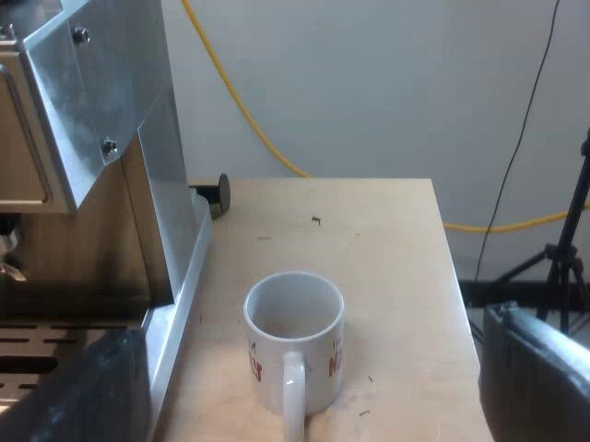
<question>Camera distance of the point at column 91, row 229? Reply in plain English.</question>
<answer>474 mm or so.</answer>
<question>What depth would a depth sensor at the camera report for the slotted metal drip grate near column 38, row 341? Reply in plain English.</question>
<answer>Roughly 484 mm from the viewpoint.</answer>
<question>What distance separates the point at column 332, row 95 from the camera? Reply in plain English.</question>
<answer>That's 1250 mm.</answer>
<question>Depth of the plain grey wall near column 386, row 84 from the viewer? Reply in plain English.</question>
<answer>The camera is 1231 mm from the plain grey wall near column 386, row 84.</answer>
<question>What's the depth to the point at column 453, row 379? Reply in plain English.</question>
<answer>I'd say 508 mm.</answer>
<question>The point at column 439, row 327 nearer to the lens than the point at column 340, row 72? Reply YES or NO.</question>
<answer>YES</answer>
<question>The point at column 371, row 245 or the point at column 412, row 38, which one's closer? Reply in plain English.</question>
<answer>Closer: the point at column 371, row 245</answer>
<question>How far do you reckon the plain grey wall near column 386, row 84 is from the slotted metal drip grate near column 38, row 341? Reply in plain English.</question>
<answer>I'd say 947 mm.</answer>
